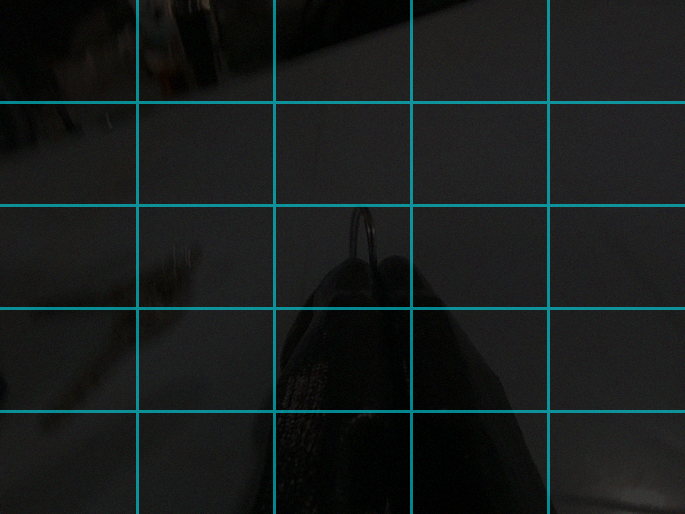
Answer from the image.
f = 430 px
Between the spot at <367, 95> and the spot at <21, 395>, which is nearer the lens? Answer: the spot at <21, 395>
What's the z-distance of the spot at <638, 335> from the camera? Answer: ~4.5 inches
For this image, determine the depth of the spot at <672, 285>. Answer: ~4.9 inches
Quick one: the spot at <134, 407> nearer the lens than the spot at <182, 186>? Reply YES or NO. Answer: YES
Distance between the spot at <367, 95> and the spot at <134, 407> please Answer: ~9.3 inches
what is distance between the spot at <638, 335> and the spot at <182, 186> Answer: ~8.3 inches
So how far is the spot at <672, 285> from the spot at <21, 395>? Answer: ~7.9 inches
